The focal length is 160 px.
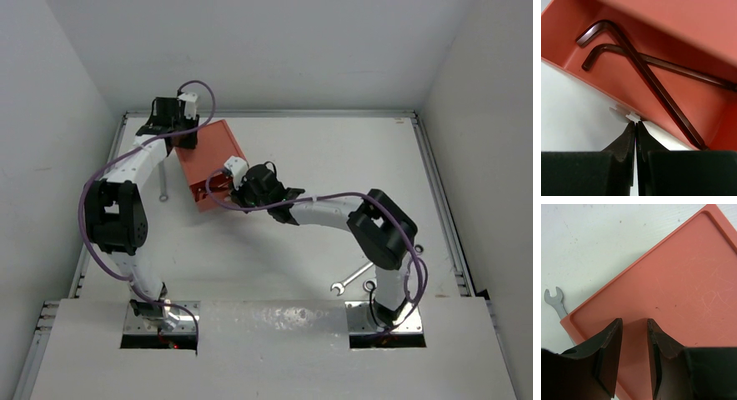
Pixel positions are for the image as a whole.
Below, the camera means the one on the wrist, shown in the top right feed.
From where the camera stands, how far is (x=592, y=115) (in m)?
0.243

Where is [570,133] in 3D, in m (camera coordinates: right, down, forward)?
(-0.103, 0.053, 0.239)

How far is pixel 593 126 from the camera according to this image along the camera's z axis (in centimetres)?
23.9

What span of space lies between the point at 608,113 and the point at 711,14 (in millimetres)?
182

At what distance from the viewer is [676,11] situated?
0.369ft

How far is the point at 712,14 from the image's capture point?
0.111m

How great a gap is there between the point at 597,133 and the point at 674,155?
21.8 cm

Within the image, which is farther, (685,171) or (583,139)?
(583,139)

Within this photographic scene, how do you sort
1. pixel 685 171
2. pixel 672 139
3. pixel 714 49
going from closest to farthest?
pixel 685 171 → pixel 714 49 → pixel 672 139

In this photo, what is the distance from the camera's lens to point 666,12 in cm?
11.2

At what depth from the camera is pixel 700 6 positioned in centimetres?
11.3

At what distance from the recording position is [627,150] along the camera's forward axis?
8.1cm

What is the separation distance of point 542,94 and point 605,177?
0.264 m

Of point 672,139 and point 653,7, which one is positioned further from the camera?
point 672,139

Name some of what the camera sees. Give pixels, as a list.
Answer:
- open orange-red drawer [611,86]

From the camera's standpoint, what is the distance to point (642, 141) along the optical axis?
93mm

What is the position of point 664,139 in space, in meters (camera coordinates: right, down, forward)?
(0.037, 0.060, 0.231)

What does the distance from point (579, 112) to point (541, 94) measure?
0.070 meters
